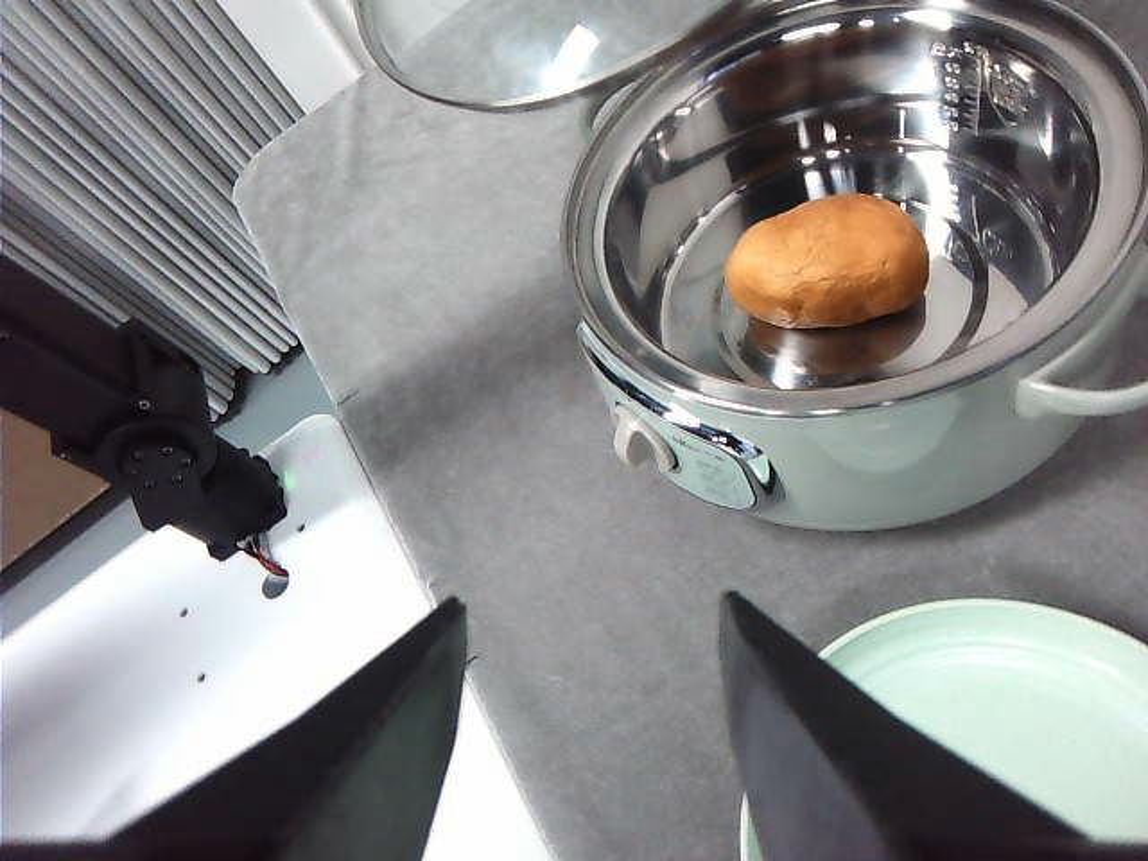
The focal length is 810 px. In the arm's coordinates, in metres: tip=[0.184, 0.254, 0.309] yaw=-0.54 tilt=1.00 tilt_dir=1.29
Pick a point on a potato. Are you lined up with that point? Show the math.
Potato: pixel (827, 260)
Spot straight below the gripper: (834, 845)
Error right in the picture ≈ 0.046 m
Error up in the picture ≈ 0.223 m
Picture right, in the arm's axes = (cos(yaw), sin(yaw)) = (cos(-0.54), sin(-0.54)) = (0.858, -0.514)
Picture up, in the arm's axes = (-sin(yaw), cos(yaw)) = (0.514, 0.858)
Move = error right · picture right + error up · picture up = 0.046 · (0.858, -0.514) + 0.223 · (0.514, 0.858) = (0.154, 0.168) m
Goal = tip + move = (0.184, 0.254) + (0.154, 0.168) = (0.338, 0.422) m
Length of the move = √(0.154² + 0.168²) = 0.228 m
Lined up (within 0.02 m)? 0.228 ≥ 0.02, so no
